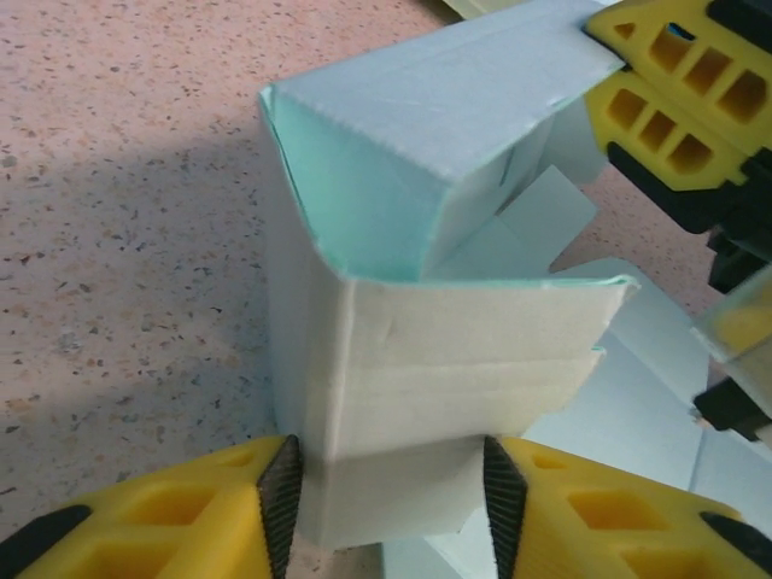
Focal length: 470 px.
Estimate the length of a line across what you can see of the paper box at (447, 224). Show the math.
Actual size ≈ 11.8 cm
Opposite edges: (435, 33), (466, 519)
Apparent size = sqrt((466 - 435)^2 + (519 - 33)^2) = 487 px
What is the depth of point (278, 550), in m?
0.083
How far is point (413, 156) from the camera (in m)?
0.073
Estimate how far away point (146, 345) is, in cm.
14.2
